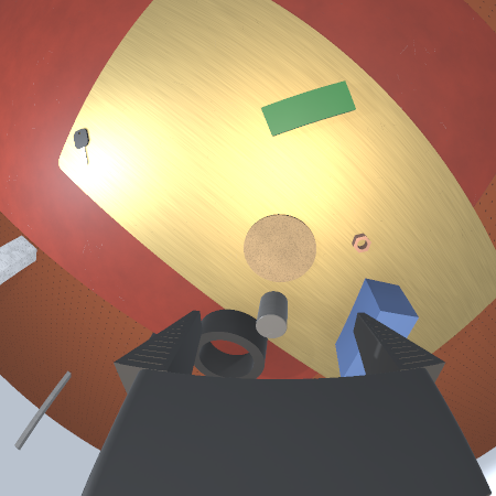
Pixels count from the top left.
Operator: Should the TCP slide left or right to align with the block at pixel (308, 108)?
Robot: right
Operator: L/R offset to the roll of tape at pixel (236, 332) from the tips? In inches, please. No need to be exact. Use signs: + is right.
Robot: -2
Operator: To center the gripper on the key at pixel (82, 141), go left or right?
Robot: left
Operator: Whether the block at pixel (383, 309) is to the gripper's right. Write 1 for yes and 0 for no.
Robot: 1
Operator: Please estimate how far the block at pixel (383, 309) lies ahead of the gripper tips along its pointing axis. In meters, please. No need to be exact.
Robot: 0.09
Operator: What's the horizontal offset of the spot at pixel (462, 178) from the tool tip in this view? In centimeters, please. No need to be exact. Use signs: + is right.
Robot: +23
